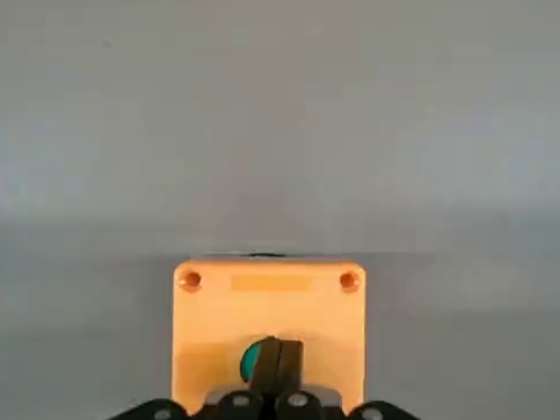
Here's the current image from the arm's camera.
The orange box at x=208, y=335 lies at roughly 17.4 centimeters from the camera.
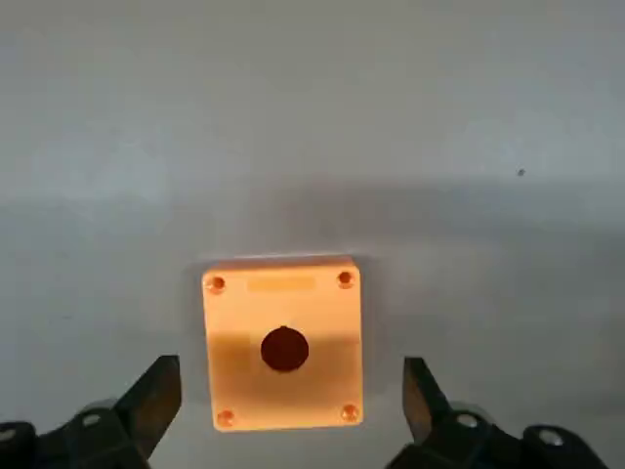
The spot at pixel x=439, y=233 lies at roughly 19.6 centimeters from the camera.
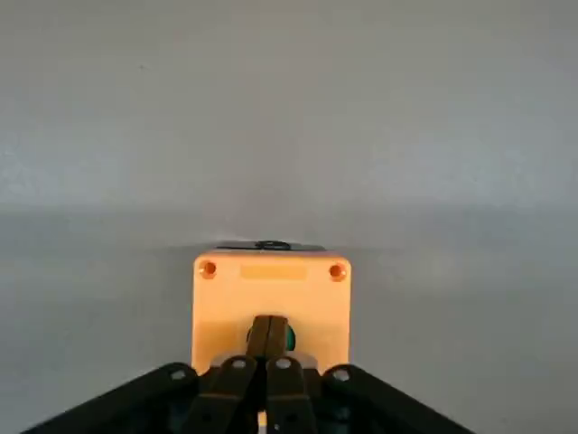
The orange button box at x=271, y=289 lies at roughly 17.0 centimeters from the camera.
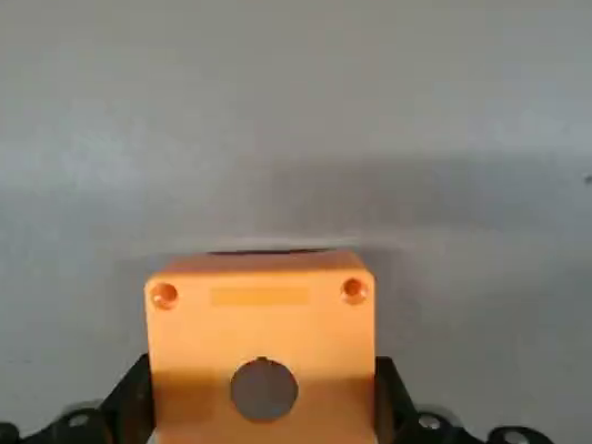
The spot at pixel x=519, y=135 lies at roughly 17.7 centimeters from the camera.
